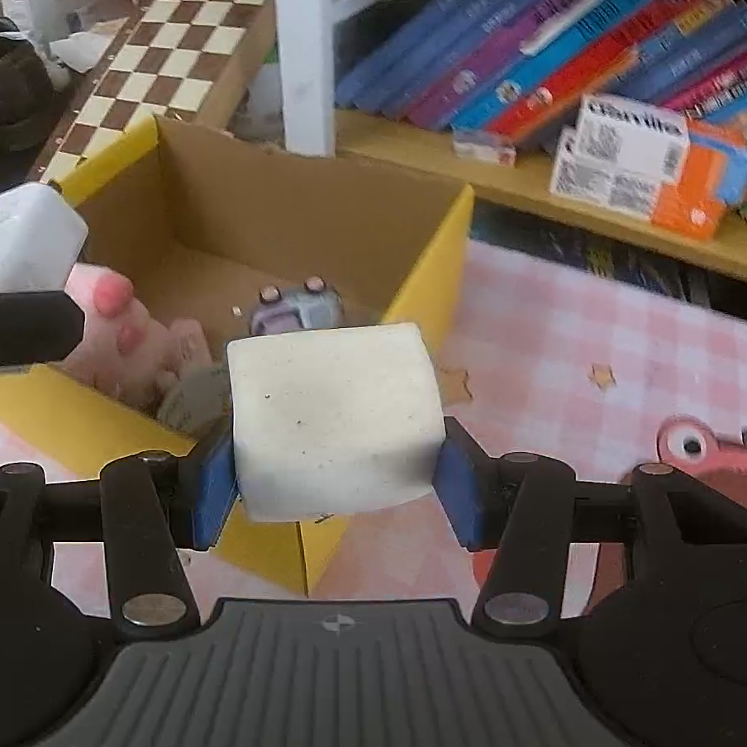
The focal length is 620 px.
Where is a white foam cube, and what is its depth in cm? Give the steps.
Location: (338, 413)
Edge pixels: (233, 432), (441, 413)
Apparent size = √((441 − 233)² + (432 − 413)²) = 209 px
Actual size ≈ 4.5 cm
Depth = focal length × actual size ÷ apparent size = 620 × 4.5 ÷ 209 = 13.3 cm
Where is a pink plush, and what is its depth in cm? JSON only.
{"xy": [131, 358], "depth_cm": 32.1}
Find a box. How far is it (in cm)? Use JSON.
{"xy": [205, 216], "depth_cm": 46.1}
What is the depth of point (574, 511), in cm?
8.2
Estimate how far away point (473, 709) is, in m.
0.042
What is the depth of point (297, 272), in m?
0.453
